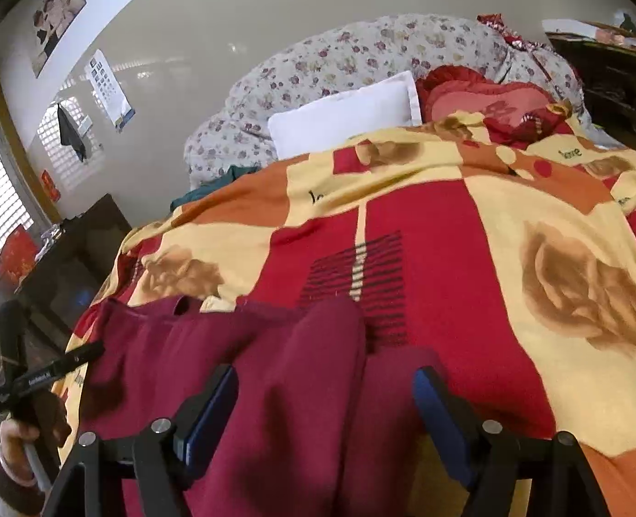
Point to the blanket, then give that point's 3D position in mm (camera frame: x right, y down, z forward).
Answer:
(492,261), at (150, -1, 211)

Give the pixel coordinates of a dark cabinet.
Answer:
[69,261]

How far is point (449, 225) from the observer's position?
0.246 metres

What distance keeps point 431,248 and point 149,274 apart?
16.12 inches

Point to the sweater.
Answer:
(262, 367)

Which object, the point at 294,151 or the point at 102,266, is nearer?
the point at 294,151

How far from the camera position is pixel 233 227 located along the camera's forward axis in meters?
0.420

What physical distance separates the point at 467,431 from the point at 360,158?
0.364 m

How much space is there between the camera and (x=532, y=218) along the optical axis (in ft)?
0.737

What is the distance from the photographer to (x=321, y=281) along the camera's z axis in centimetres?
28.6

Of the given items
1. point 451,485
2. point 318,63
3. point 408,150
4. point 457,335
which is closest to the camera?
point 451,485

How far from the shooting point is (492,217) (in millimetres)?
236

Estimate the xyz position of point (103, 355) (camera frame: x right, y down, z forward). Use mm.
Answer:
(-245, 100, 238)

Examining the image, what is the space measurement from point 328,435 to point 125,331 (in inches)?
10.48

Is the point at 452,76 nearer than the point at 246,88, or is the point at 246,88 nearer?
the point at 452,76

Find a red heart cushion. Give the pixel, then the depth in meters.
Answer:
(482, 100), 0.514 meters

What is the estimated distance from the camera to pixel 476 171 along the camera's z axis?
285 millimetres

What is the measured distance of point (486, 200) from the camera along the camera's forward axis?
25.0cm

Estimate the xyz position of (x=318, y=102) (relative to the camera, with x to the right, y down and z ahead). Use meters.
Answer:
(0.000, -0.421, 0.673)

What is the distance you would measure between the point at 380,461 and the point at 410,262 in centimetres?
16.5

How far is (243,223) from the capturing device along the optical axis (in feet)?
1.392
